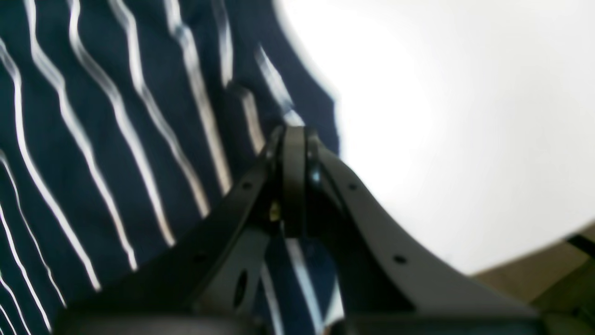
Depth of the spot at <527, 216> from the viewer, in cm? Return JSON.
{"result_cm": 16.9}

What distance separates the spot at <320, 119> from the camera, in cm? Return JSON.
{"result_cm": 14.8}

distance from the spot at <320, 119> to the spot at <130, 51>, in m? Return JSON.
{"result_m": 0.107}

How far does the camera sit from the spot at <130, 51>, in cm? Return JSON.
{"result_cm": 13.3}

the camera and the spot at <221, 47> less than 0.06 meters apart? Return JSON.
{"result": false}

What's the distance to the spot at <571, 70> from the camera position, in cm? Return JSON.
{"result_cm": 14.2}

